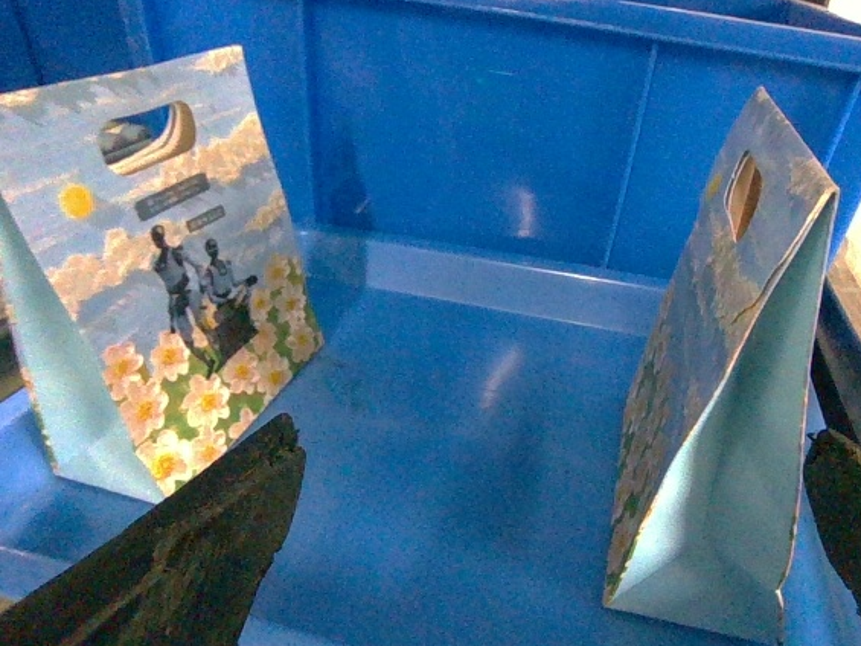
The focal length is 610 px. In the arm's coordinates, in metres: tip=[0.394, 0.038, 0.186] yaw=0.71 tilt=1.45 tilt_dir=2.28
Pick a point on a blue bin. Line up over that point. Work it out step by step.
Blue bin: at (503, 116)
Spot straight below the gripper: below the picture
Gap right in the picture ≈ -0.013 m
Gap up in the picture ≈ 0.260 m
Picture right, in the arm's axes = (cos(yaw), sin(yaw)) = (cos(0.71), sin(0.71)) = (0.758, 0.652)
Picture up, in the arm's axes = (-sin(yaw), cos(yaw)) = (-0.652, 0.758)
Move = gap right × picture right + gap up × picture up = -0.013 × (0.758, 0.652) + 0.260 × (-0.652, 0.758) = (-0.179, 0.189) m
Target = tip + move = (0.394, 0.038) + (-0.179, 0.189) = (0.215, 0.227) m
Distance to move = √((-0.179)² + 0.189²) = 0.260 m
Already lined up (within 0.02 m)? 0.260 ≥ 0.02, so no
